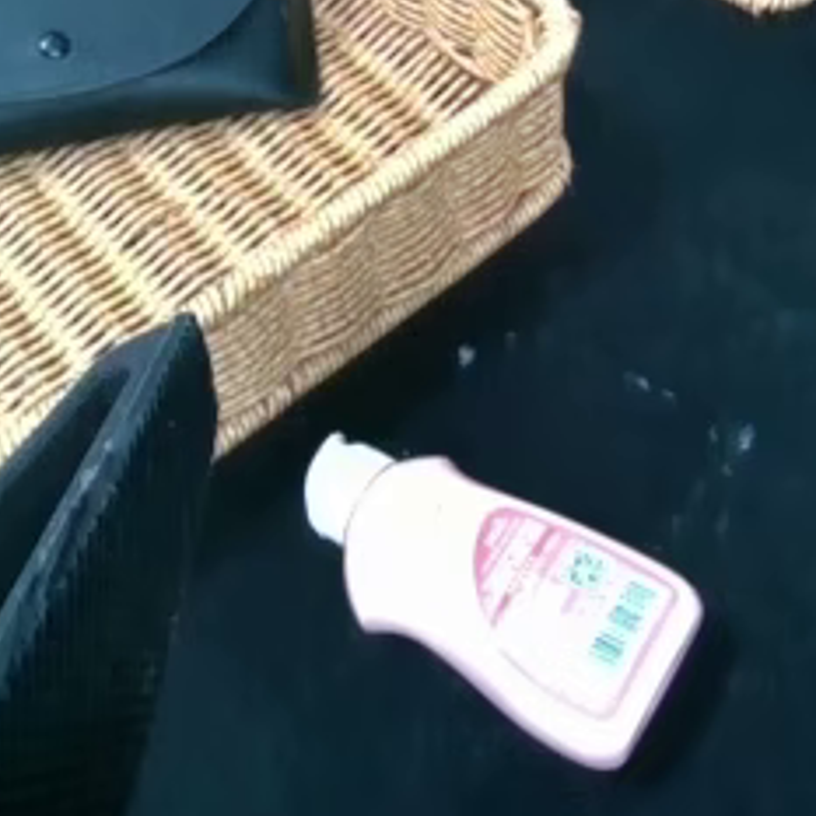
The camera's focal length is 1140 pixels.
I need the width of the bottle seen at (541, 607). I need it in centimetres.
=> around 4.4 centimeters
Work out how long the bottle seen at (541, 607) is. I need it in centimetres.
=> around 10.9 centimeters
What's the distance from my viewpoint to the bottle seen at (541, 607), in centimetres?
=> around 29.0 centimeters
